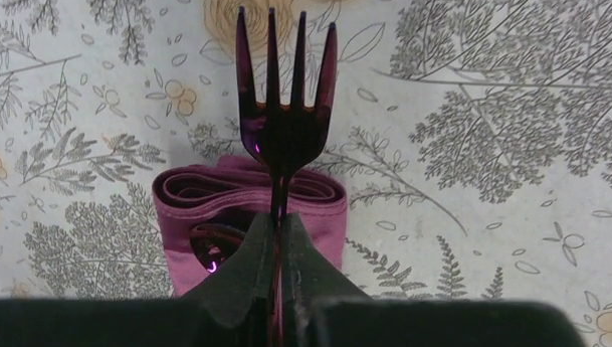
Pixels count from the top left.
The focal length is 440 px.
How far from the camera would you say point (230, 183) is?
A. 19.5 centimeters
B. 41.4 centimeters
A. 19.5 centimeters
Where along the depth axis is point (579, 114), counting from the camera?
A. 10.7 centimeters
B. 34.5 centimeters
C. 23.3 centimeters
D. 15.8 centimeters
D. 15.8 centimeters
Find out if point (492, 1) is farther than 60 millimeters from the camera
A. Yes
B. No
A. Yes
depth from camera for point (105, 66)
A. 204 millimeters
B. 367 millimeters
A. 204 millimeters
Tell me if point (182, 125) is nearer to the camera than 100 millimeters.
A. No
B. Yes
A. No
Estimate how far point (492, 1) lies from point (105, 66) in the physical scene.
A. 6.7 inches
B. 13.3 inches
A. 6.7 inches
